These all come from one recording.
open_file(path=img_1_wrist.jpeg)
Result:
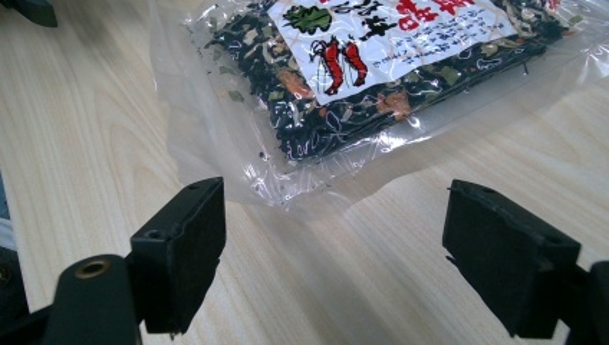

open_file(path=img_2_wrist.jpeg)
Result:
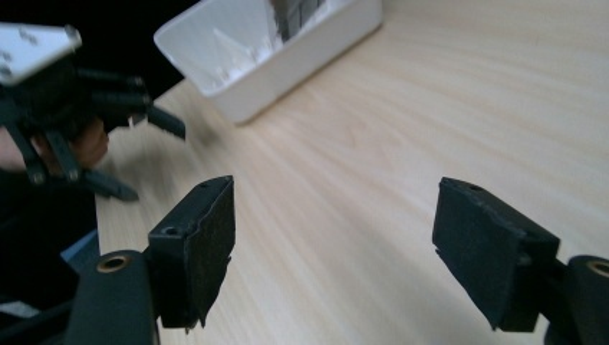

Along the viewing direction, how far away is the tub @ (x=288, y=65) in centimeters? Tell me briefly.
The camera is 32.0cm from the tub @ (x=288, y=65).
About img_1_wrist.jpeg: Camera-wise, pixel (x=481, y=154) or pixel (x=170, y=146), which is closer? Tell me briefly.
Pixel (x=481, y=154), I think.
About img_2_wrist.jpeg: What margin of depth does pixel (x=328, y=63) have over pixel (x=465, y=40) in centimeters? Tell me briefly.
Just about 5.4cm.
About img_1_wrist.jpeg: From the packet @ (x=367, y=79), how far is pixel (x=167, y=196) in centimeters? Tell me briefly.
The distance is about 12.0cm.
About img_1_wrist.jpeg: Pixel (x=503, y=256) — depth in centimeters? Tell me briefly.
It's 7.2cm away.
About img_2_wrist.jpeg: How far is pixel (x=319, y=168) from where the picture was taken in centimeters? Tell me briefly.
24.3cm.
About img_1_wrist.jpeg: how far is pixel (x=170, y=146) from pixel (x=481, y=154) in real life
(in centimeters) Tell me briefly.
Just about 16.3cm.
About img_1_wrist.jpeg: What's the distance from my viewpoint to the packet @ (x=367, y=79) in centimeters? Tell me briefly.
16.3cm, roughly.
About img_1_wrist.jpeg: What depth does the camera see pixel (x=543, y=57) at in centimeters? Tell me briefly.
Looks like 17.2cm.
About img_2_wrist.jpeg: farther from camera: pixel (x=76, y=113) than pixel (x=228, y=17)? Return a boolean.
false
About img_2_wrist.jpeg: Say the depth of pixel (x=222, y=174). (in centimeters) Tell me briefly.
The depth is 29.2cm.
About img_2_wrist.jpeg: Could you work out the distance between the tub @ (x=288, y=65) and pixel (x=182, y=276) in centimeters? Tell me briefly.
approx 28.6cm
